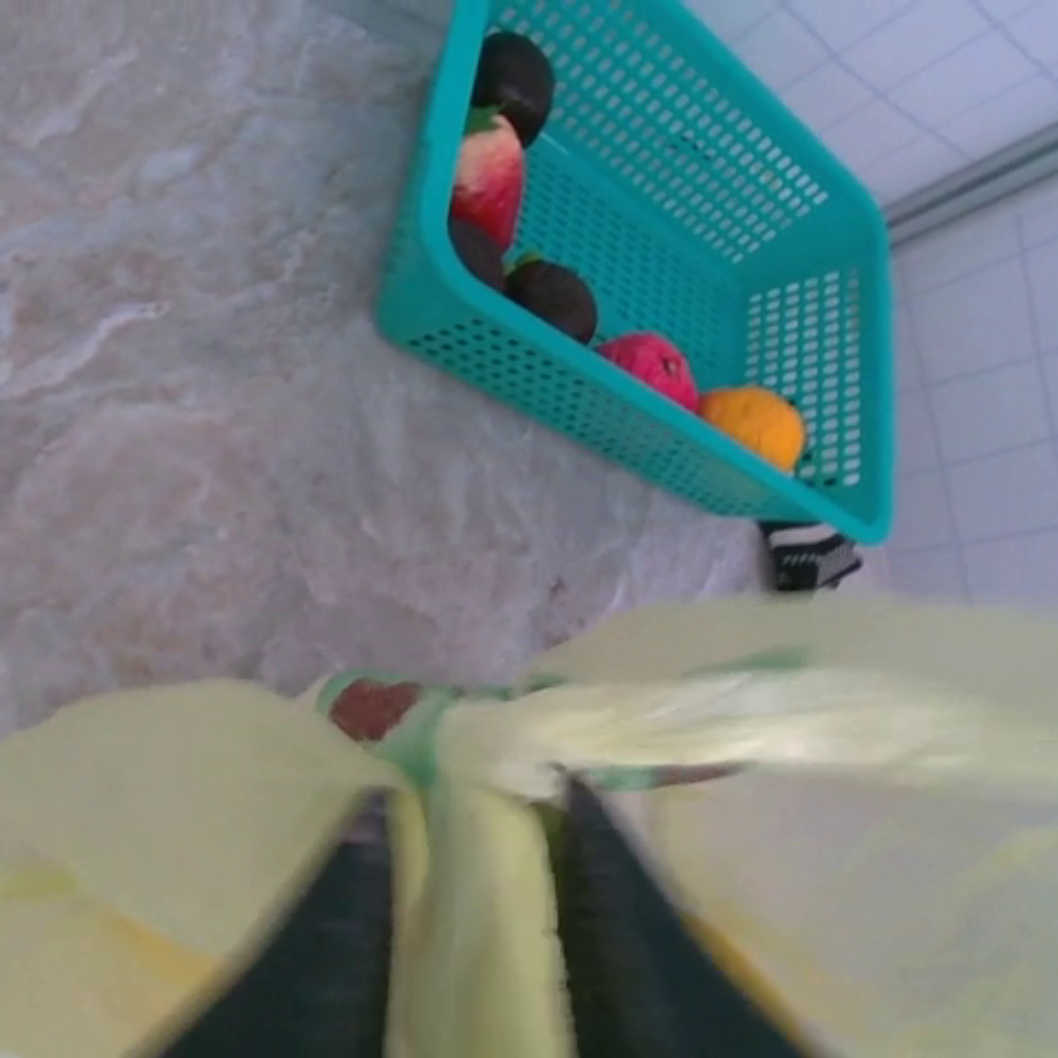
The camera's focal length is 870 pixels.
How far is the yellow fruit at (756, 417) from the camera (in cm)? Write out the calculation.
Real span: about 6.4 cm
Endpoints: (714, 390), (803, 448)
Span in pixels = sqrt((803 - 714)^2 + (448 - 390)^2) = 106 px
Depth = focal length * real span / span in pixels = 870 * 6.4 / 106 = 52.5 cm
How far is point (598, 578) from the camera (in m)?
0.51
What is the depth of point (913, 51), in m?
0.59
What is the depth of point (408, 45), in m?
0.50
